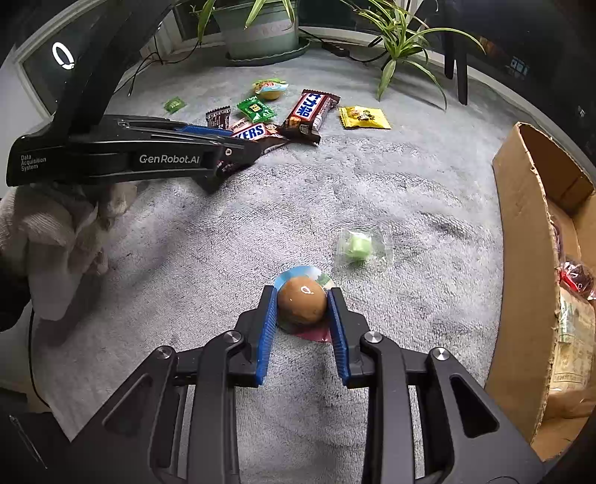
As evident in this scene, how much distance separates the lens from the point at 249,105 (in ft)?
0.699

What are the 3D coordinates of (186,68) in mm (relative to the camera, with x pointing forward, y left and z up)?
(347, 237, 355)

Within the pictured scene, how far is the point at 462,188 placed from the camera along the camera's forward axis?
0.517 ft

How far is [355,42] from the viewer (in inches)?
12.65

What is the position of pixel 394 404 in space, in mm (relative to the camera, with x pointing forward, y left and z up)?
(45, -25, -45)

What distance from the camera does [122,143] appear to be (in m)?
0.070

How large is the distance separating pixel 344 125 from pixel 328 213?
10.0 centimetres

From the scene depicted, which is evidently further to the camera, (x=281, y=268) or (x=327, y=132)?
(x=327, y=132)

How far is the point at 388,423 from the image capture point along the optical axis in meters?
0.039

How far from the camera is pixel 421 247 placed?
139mm

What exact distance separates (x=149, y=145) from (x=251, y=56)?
316 millimetres

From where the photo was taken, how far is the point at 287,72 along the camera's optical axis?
0.267 metres

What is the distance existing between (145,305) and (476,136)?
364 millimetres

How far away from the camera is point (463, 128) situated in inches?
7.65

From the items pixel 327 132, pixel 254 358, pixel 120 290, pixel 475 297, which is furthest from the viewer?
pixel 327 132

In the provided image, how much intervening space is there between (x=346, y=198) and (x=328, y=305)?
8.1 cm

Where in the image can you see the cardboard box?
(522,260)

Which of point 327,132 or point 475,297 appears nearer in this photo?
point 475,297

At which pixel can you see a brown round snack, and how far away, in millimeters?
(301, 305), 115 millimeters
